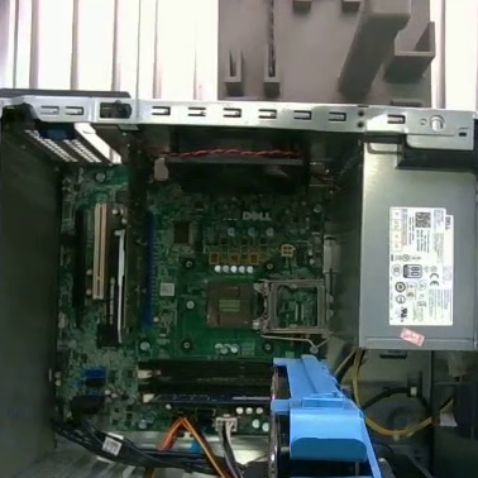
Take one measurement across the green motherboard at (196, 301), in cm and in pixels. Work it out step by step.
Real size ≈ 24.5 cm
Endpoints: (59, 296), (327, 306)
Apparent size = √((327 − 59)² + (306 − 296)²) = 268 px
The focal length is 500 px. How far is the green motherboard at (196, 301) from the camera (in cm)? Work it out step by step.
Distance = focal length × real size / apparent size = 500 × 24.5 / 268 = 45.7 cm
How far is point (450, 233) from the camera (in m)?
0.329
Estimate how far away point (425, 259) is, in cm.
32.9
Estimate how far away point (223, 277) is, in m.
0.464
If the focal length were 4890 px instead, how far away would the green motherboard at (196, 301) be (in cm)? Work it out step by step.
Distance = focal length × real size / apparent size = 4890 × 24.5 / 268 = 447.0 cm
